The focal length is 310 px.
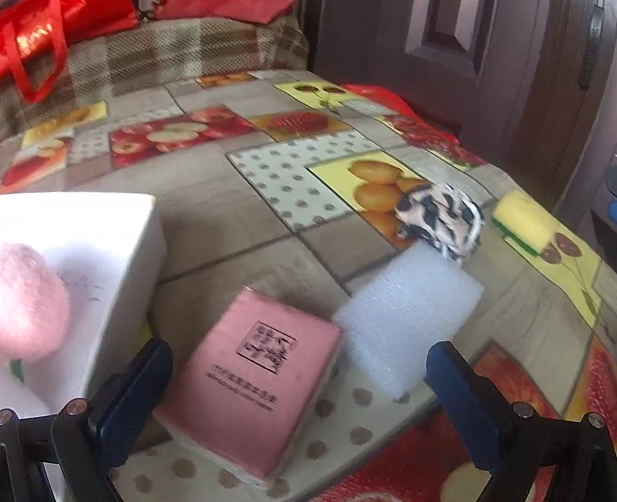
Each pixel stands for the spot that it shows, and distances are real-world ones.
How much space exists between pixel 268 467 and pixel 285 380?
0.033m

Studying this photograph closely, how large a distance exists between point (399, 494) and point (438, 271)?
0.392 feet

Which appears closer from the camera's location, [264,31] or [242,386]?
[242,386]

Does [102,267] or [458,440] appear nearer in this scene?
[458,440]

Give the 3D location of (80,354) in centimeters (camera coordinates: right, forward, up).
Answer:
(-11.4, 11.6, -5.1)

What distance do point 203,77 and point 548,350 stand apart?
601 millimetres

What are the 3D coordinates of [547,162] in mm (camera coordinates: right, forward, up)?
(367, 350, 138)

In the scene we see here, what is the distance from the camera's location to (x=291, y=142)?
0.995 ft

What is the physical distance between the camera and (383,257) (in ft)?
0.651

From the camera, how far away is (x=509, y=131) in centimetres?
47.6

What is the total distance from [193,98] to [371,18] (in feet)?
1.847

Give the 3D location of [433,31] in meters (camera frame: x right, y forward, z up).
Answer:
(0.295, 0.539, 0.515)

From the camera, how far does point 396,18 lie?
1.954 ft

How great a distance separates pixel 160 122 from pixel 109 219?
239 mm

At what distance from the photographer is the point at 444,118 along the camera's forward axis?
619 millimetres

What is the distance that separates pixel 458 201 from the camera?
160 mm

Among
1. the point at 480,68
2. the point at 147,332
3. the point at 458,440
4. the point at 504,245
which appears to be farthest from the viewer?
the point at 480,68

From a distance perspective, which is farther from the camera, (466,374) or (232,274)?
(232,274)

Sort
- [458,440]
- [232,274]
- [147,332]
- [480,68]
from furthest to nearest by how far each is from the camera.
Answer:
1. [480,68]
2. [232,274]
3. [147,332]
4. [458,440]

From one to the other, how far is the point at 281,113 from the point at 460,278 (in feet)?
0.985

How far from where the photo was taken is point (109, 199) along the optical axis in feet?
0.477

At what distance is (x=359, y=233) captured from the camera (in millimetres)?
214

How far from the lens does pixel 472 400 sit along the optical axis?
0.233 feet
